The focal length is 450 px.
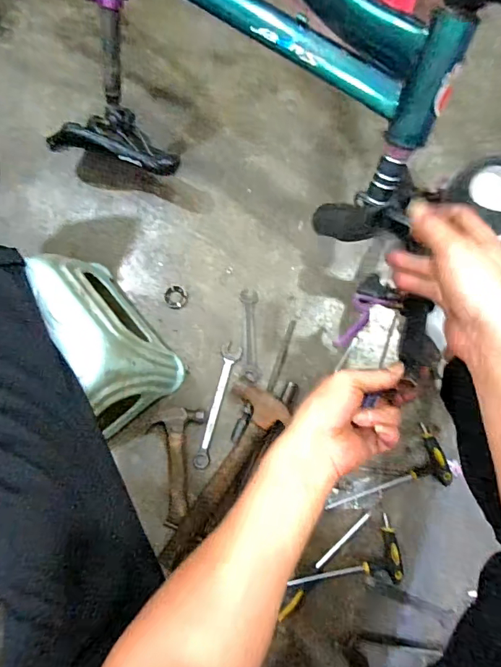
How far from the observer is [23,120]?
0.89m

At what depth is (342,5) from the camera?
0.48 metres

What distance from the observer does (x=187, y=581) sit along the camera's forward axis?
1.079 ft

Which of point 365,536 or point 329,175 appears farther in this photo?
point 329,175

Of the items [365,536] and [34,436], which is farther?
[365,536]

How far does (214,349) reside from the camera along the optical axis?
2.578 ft

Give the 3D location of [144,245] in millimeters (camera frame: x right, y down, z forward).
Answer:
(-195, -162, 827)

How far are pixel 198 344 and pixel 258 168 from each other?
349 mm

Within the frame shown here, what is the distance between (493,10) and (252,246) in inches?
24.32

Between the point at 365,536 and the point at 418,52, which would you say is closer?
the point at 418,52

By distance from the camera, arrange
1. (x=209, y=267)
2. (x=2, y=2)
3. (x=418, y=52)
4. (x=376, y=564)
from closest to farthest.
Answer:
(x=418, y=52), (x=376, y=564), (x=209, y=267), (x=2, y=2)

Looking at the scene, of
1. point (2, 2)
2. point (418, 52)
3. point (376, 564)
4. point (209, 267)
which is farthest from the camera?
point (2, 2)

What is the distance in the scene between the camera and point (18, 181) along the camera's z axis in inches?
33.41

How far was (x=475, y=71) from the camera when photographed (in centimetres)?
84.9

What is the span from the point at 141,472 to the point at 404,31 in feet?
2.32

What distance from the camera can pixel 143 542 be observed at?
0.52 m

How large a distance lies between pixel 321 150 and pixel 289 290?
0.912 feet

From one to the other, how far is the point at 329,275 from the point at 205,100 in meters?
0.42

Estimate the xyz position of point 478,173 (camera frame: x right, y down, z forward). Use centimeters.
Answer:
(30.3, -21.2, 59.6)

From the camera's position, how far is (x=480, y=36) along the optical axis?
835 millimetres

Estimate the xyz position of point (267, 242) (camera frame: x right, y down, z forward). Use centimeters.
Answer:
(3.1, -16.4, 80.7)

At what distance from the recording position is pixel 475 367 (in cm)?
33.7

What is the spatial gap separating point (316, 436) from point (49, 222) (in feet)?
2.28
